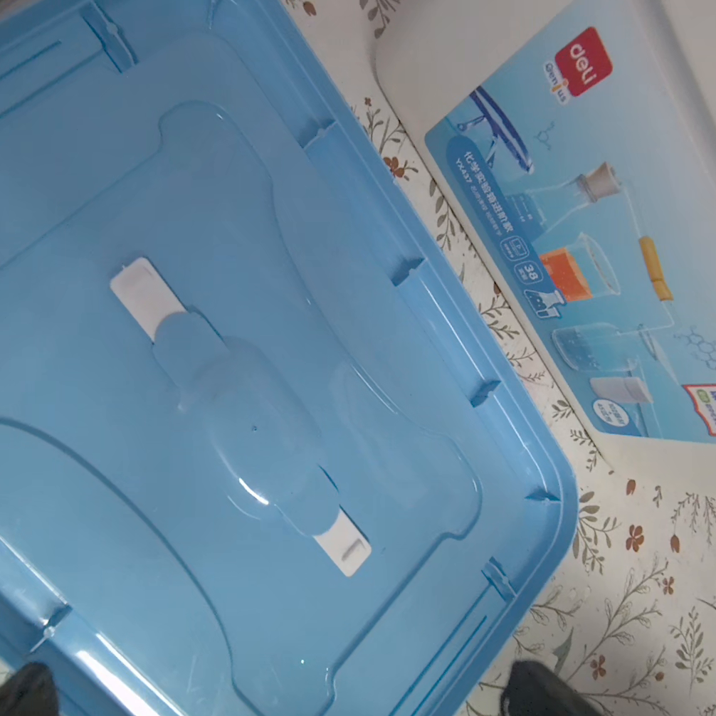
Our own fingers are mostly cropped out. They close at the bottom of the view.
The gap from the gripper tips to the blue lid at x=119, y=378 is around 5.5 in.
